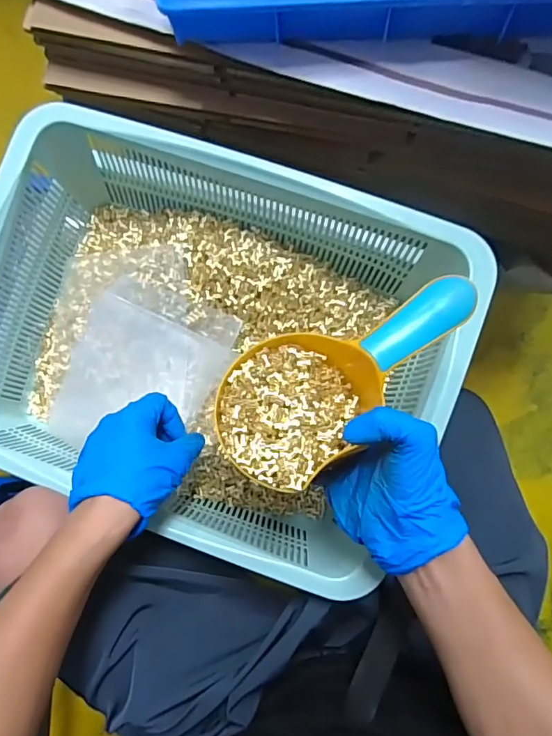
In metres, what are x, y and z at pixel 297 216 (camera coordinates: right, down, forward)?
(0.014, -0.137, 0.509)

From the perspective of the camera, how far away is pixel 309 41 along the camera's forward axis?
435 millimetres

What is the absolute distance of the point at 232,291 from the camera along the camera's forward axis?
0.488 meters

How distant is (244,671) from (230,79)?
1.682 ft

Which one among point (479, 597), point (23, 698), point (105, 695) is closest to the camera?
point (23, 698)

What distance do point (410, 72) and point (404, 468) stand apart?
0.311 metres

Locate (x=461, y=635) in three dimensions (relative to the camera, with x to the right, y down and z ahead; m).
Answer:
(0.118, 0.177, 0.315)

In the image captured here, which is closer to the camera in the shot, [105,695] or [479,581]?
[479,581]

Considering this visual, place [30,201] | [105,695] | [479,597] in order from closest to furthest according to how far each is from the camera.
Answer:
[479,597] < [105,695] < [30,201]

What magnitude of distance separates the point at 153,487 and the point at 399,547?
0.174 meters

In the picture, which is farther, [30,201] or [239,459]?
[30,201]

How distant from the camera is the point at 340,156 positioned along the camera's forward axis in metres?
0.512

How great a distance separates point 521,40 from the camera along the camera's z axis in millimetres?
422

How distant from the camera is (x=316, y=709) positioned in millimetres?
352

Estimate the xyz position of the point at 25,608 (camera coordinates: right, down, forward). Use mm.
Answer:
(-155, 149, 269)

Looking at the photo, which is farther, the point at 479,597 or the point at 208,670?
the point at 208,670

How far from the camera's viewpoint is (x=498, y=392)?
77.9cm

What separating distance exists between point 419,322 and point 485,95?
192 millimetres

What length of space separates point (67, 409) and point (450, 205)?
41.9 cm

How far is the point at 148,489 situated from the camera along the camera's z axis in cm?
33.7

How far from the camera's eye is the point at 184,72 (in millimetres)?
479

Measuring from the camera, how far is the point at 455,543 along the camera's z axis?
322 mm

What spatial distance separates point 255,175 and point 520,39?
21.2 centimetres
